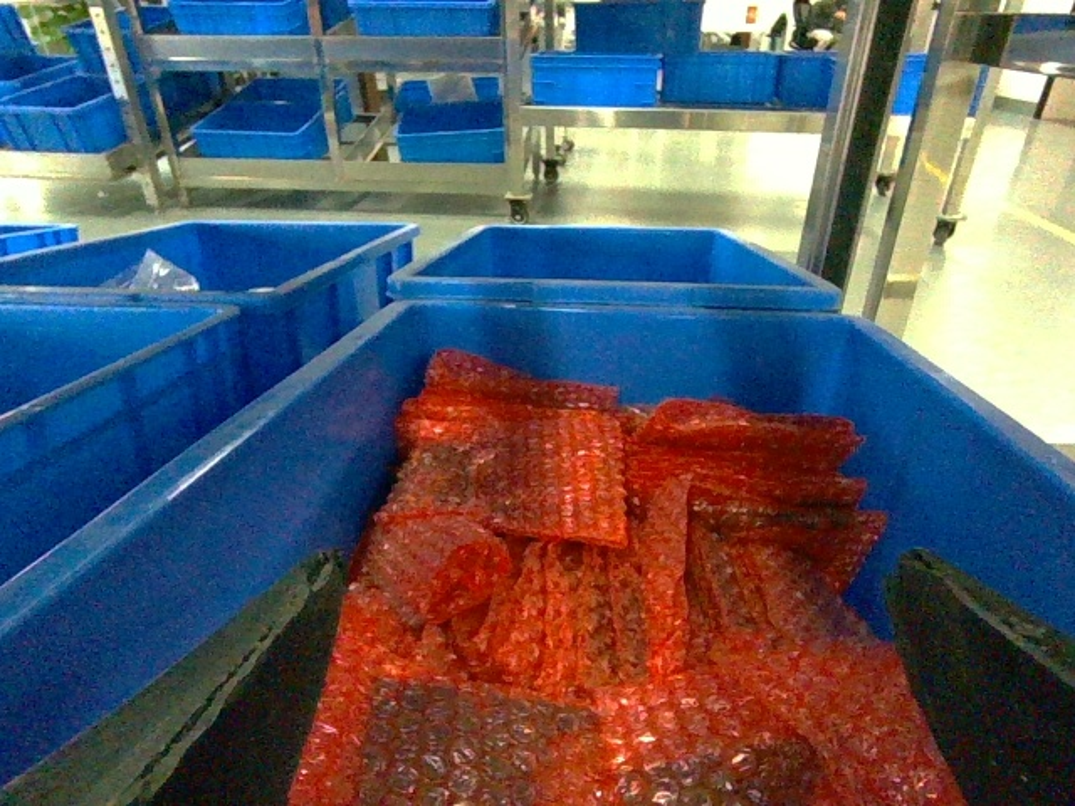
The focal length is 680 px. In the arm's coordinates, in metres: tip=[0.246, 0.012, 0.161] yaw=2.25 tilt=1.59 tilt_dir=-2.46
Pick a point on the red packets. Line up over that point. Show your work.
Red packets: at (587, 622)
Where the gripper would land: below the image
Offset right in the image: about 0.006 m
Offset up in the image: about 0.146 m
Image right, in the arm's axes = (cos(yaw), sin(yaw)) = (cos(2.25), sin(2.25)) = (-0.628, 0.778)
Image up, in the arm's axes = (-sin(yaw), cos(yaw)) = (-0.778, -0.628)
Move = offset right * image right + offset up * image up = 0.006 * (-0.628, 0.778) + 0.146 * (-0.778, -0.628) = (-0.117, -0.087) m
Goal = tip + move = (0.246, 0.012) + (-0.117, -0.087) = (0.129, -0.075) m
Length of the move = sqrt((-0.117)^2 + (-0.087)^2) = 0.146 m
Lined up to begin with (within 0.02 m)? 0.146 >= 0.02, so no
